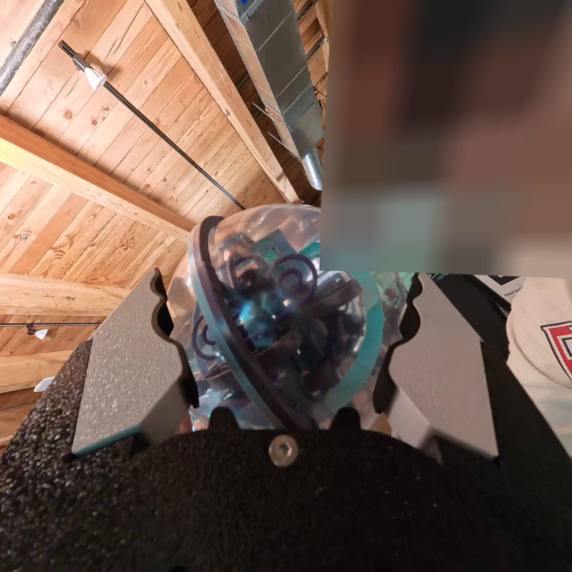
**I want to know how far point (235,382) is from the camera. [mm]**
Its depth is about 111 millimetres.

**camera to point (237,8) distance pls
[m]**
It's 1.197 metres away.

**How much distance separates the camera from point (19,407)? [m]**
About 3.484 metres from the camera.

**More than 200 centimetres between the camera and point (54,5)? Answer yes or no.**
no

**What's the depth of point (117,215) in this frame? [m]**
It's roughly 2.388 metres from the lens.

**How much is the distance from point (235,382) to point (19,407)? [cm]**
It's about 539.8 centimetres.

